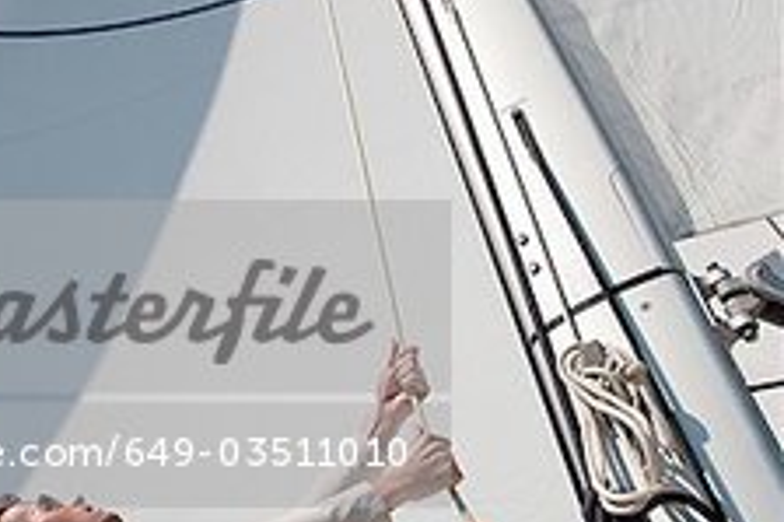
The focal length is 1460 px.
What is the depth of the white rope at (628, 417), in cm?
105.6
